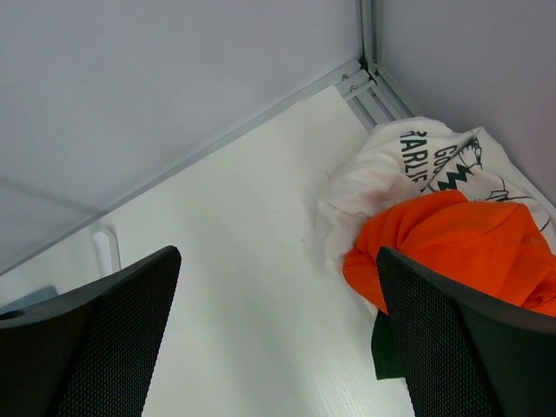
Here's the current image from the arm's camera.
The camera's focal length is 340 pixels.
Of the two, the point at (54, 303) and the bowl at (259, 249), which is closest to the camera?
no bowl in this image

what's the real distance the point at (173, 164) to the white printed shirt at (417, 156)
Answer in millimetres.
438 mm

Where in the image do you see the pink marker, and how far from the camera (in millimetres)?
not visible

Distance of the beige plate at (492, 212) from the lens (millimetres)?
not in view

